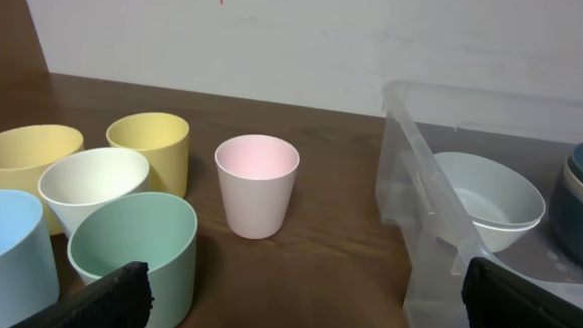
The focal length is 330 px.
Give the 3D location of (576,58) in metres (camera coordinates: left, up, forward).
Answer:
(-0.453, 0.168, 0.502)

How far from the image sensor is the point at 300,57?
1.875ft

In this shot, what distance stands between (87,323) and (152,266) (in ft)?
0.73

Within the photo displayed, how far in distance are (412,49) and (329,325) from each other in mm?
453

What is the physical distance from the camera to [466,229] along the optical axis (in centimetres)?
16.4

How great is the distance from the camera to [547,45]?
1.638ft

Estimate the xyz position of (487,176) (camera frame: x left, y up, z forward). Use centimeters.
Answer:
(-22.6, -1.5, 37.1)

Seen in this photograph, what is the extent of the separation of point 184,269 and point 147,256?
0.206 feet

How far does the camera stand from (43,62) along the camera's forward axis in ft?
2.12

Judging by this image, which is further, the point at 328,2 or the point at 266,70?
the point at 266,70

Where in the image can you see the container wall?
(410, 189)

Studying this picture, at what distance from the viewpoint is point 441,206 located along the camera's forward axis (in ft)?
0.60

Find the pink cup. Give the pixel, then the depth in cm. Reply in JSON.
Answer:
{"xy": [256, 184], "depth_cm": 27.9}

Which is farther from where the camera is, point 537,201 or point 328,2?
point 328,2

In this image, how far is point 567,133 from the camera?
0.36 m

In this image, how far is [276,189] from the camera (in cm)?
29.0

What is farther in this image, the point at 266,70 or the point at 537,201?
the point at 266,70

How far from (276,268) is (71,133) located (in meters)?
0.23

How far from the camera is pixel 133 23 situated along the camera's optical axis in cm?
58.8
